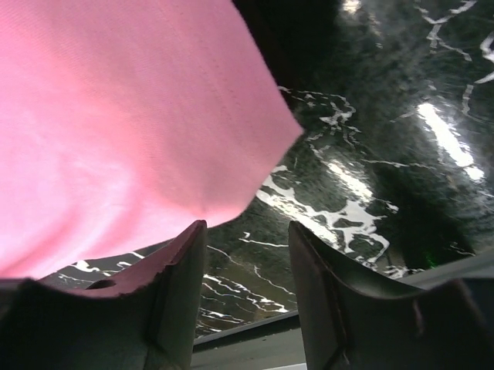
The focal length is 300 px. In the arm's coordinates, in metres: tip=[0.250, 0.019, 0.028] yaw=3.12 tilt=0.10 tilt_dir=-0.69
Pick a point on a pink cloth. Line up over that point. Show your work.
Pink cloth: pixel (147, 119)
Spot straight below the gripper: (249, 199)
Offset right in the picture ≈ -0.042 m
Offset up in the picture ≈ 0.050 m
Picture right, in the arm's axes = (cos(yaw), sin(yaw)) = (cos(3.12), sin(3.12)) = (-1.000, 0.022)
Picture up, in the arm's axes = (-sin(yaw), cos(yaw)) = (-0.022, -1.000)
Move = offset right * picture right + offset up * picture up = -0.042 * (-1.000, 0.022) + 0.050 * (-0.022, -1.000) = (0.041, -0.051) m
New position = tip + move = (0.250, 0.019) + (0.041, -0.051) = (0.291, -0.032) m
Length of the move = sqrt(0.041^2 + (-0.051)^2) = 0.065 m
Already lined up (within 0.02 m)? 0.065 >= 0.02, so no
